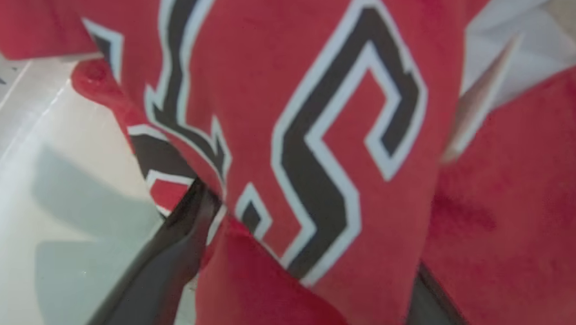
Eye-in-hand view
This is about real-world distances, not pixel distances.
dist point (59, 230) to point (41, 171)? Reply in plain English. Close to 0.026 meters.
Say the depth of point (48, 161). Reply in plain English. It's roughly 0.106 meters from the lens.
What distance separates point (22, 181) from point (76, 220)? Reply in plain English. approx 0.024 meters
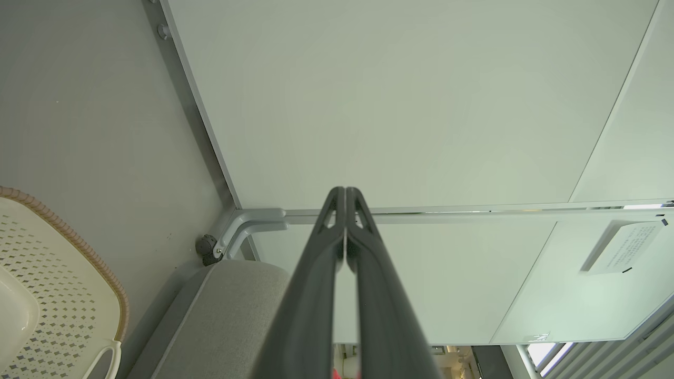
dist point (530, 101) to point (114, 294)? Reply in plain English. Close to 0.978 meters.
Say the depth of point (533, 76). Reply in plain English. It's roughly 0.630 meters from the lens.
What distance separates point (144, 338) from point (283, 35)? Reply in plain English. approx 0.801 meters
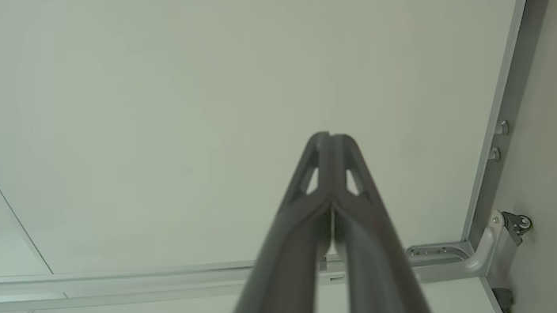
dist point (510, 45) to point (126, 43)? Reply in plain English. Close to 0.770 meters.
Say the depth of point (193, 78). Reply in plain English. It's roughly 0.806 meters from the lens.
What distance separates point (173, 201) from point (96, 165)? Reply in plain English. approx 0.198 meters
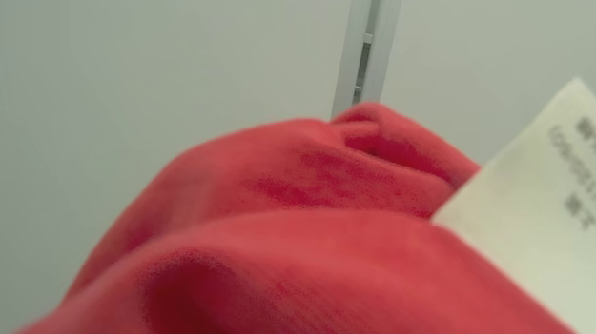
dist point (240, 71) to point (398, 7)? Reply in plain English. Close to 0.297 meters.
Say the depth of point (58, 187). Reply in plain English. It's roughly 0.846 meters from the lens.
What distance separates point (513, 116) from point (39, 254)? Reply in plain English. approx 0.870 meters
